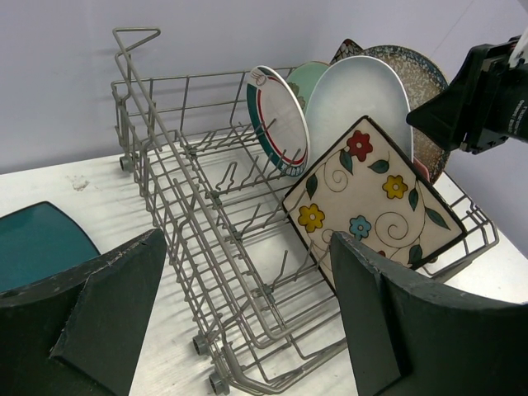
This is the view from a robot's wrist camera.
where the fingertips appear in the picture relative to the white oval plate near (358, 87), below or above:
below
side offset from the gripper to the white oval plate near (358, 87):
15.6cm to the right
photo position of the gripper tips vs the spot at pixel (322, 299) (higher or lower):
higher
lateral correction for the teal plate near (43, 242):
left
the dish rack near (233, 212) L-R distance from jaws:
3.9cm to the left
